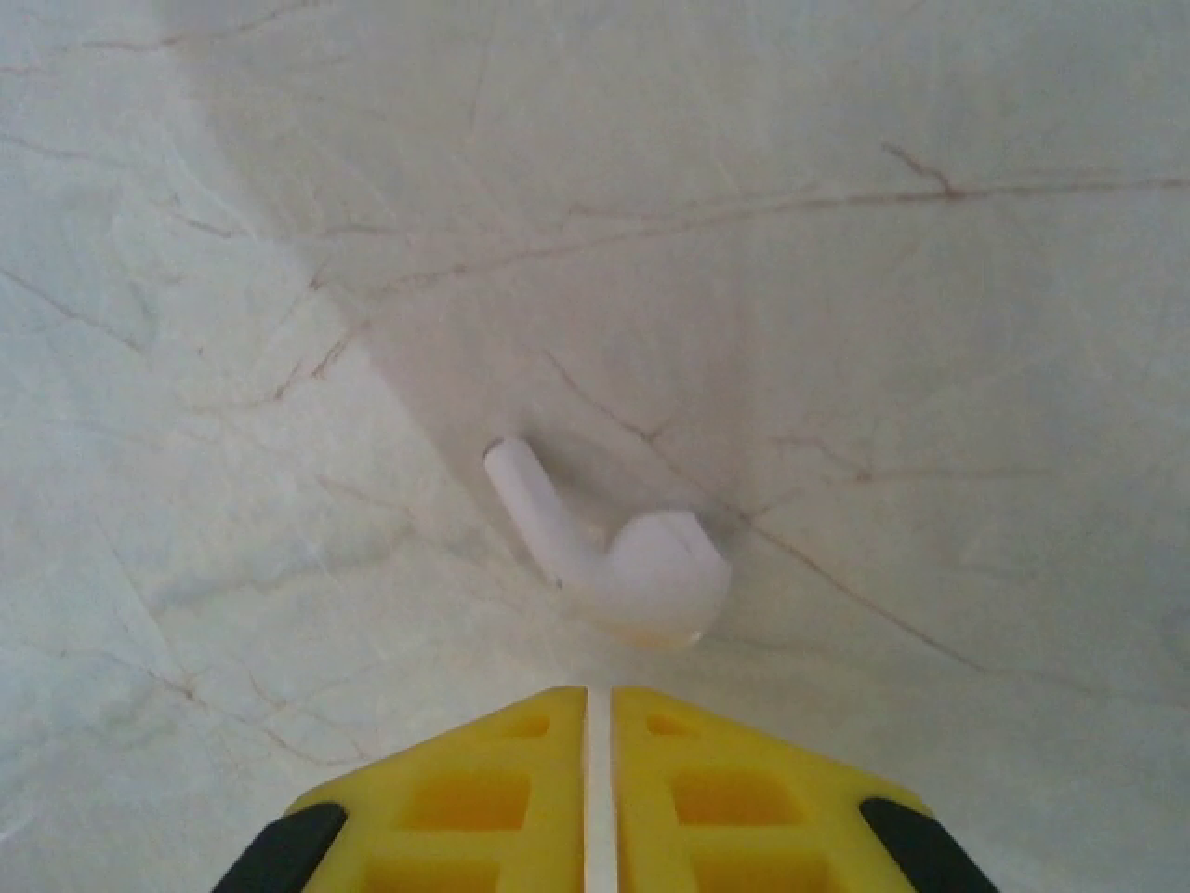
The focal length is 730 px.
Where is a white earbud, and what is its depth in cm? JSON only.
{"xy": [623, 559], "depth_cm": 8.7}
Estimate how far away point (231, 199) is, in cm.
9.8
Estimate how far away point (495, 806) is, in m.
0.072
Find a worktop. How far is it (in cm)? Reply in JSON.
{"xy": [893, 279], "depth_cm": 7.2}
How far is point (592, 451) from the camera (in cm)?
9.0
